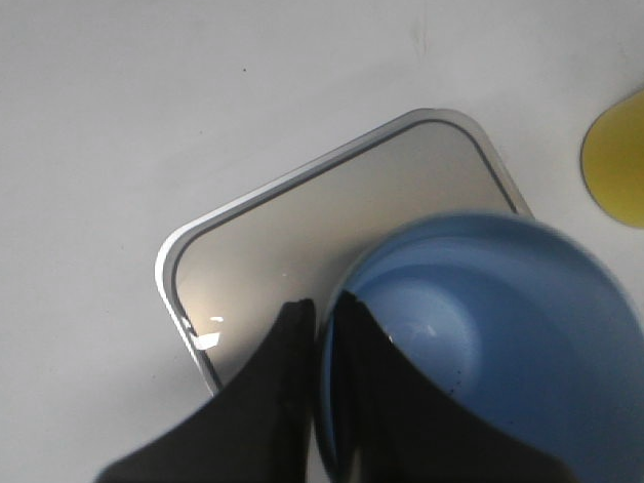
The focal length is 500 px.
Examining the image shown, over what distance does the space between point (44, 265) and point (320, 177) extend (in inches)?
4.76

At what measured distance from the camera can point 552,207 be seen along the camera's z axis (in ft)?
0.784

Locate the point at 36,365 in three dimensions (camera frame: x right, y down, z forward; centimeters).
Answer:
(-11.5, 5.0, 20.7)

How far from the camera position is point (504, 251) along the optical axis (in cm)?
17.1

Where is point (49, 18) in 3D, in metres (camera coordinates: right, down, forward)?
(-0.121, -0.099, 0.221)

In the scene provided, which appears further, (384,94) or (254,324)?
(384,94)

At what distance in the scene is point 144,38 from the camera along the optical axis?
0.225 meters

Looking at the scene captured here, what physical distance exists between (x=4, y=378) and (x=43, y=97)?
0.387ft

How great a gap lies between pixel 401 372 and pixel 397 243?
9.5 centimetres

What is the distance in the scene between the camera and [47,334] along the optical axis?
20.9cm

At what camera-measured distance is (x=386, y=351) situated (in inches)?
3.72

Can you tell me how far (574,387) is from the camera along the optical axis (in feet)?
0.522

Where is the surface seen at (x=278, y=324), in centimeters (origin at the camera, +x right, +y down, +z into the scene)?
(-1.0, 1.8, 11.1)

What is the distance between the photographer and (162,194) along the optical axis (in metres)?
0.219

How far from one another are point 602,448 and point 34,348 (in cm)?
20.6

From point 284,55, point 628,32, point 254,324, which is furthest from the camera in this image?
point 628,32

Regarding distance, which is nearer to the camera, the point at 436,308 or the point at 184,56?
the point at 436,308

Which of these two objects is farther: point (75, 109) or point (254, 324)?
point (75, 109)

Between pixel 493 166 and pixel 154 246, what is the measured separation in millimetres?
145

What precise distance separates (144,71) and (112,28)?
0.080 ft

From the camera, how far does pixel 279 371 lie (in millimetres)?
88

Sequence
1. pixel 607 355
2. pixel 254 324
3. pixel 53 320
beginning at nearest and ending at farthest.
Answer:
1. pixel 607 355
2. pixel 254 324
3. pixel 53 320

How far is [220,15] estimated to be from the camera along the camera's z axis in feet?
0.757
